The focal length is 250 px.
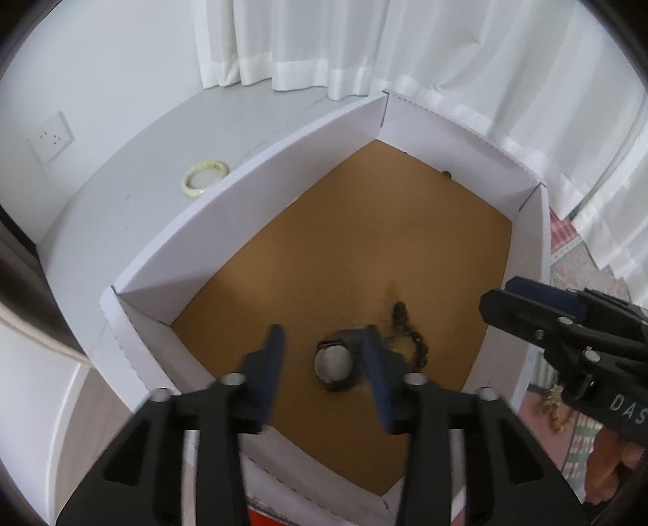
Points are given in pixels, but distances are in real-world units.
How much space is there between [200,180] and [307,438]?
0.37m

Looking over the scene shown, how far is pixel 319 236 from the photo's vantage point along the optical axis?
28.2cm

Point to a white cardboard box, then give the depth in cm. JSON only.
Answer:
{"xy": [251, 190], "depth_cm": 21.4}

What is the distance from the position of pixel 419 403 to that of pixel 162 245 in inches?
7.27

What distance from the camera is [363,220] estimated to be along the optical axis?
29.9cm

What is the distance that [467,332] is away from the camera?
233 millimetres

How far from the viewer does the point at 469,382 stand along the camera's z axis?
202mm

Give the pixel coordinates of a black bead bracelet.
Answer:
(409, 334)

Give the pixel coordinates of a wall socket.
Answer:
[52, 136]

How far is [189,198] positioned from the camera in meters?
0.32

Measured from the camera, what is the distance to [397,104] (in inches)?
12.42

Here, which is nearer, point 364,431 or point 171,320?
point 364,431

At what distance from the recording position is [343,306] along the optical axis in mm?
243

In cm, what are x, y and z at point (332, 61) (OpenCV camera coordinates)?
(2.4, -46.8, 42.4)

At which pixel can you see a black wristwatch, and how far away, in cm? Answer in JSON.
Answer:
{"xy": [334, 364], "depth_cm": 20.1}

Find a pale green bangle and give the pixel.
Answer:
[205,182]

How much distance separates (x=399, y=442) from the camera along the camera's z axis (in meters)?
0.18

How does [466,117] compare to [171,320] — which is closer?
[171,320]

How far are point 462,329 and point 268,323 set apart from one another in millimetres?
203

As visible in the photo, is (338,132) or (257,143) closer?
(338,132)

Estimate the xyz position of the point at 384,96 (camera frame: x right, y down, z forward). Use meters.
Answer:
(0.095, -0.262, 0.307)

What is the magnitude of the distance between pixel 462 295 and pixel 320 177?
0.761 feet
